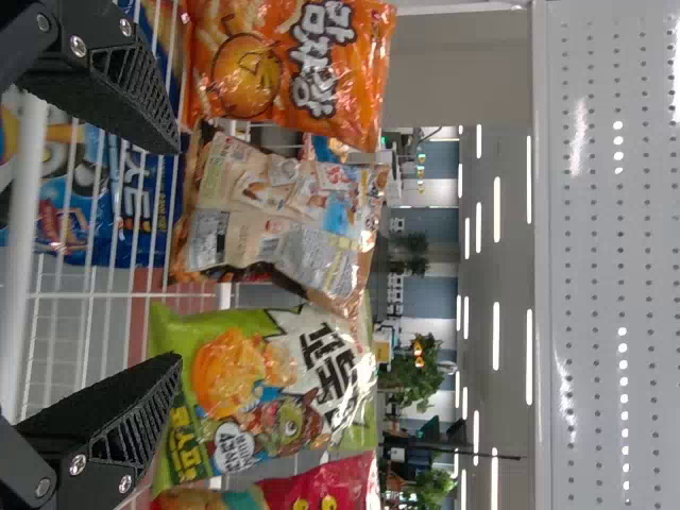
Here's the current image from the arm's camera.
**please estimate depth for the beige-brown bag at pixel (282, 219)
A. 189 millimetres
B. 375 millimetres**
B

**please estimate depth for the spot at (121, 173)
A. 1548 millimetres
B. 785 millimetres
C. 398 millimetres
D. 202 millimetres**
C

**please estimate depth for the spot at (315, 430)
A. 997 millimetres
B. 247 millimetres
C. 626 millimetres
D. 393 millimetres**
D

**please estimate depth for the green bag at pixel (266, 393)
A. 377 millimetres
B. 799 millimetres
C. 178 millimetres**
A

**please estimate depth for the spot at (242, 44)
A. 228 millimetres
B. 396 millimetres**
B

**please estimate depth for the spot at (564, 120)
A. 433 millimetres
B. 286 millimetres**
A

